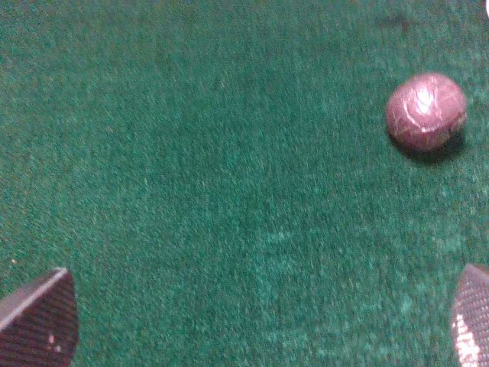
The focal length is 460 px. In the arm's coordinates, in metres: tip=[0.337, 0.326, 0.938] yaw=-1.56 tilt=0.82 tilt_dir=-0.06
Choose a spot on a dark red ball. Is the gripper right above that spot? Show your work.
Dark red ball: pixel (425, 112)
Spot straight below the gripper: (228, 354)
Gap right in the picture ≈ 0.147 m
Gap up in the picture ≈ 0.171 m
Picture right, in the arm's axes = (cos(yaw), sin(yaw)) = (cos(-1.56), sin(-1.56)) = (0.011, -1.000)
Picture up, in the arm's axes = (-sin(yaw), cos(yaw)) = (1.000, 0.011)
Move = gap right * picture right + gap up * picture up = 0.147 * (0.011, -1.000) + 0.171 * (1.000, 0.011) = (0.173, -0.145) m
Goal = tip + move = (0.337, 0.326) + (0.173, -0.145) = (0.510, 0.181) m
Length of the move = sqrt(0.173^2 + (-0.145)^2) = 0.226 m
Lined up (within 0.02 m)? 0.226 >= 0.02, so no
